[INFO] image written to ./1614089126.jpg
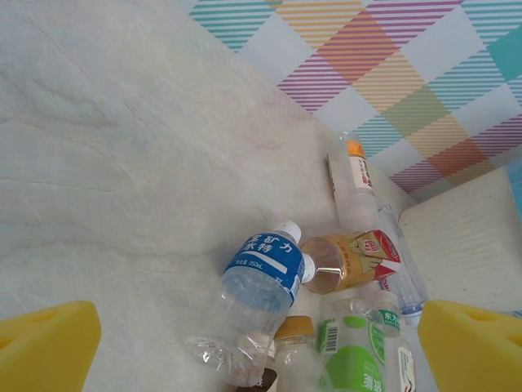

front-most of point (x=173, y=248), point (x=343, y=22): Point (x=173, y=248).
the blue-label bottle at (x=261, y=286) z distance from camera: 26 centimetres.
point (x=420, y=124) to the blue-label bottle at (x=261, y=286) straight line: 49 centimetres.
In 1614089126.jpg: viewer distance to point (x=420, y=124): 59 centimetres.
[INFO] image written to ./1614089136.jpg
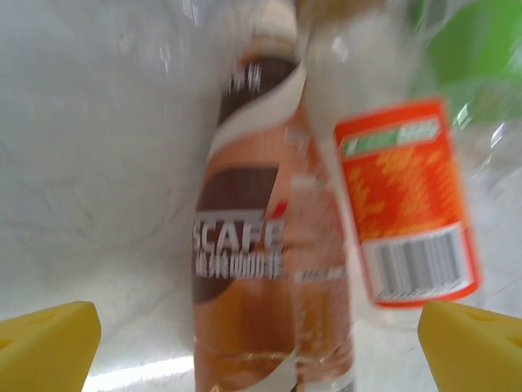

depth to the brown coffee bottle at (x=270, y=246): 10 centimetres.
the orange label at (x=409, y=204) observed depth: 11 centimetres.
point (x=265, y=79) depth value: 12 centimetres.
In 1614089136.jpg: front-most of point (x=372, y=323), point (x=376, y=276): Point (x=376, y=276).
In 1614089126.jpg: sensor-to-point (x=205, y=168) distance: 35 centimetres.
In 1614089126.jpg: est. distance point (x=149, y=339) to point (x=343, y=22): 46 centimetres.
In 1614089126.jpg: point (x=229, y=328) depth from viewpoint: 24 centimetres.
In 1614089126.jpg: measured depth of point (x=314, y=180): 49 centimetres.
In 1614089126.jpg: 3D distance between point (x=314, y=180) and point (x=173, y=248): 27 centimetres.
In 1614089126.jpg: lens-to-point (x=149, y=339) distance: 24 centimetres.
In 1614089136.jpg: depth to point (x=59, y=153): 13 centimetres.
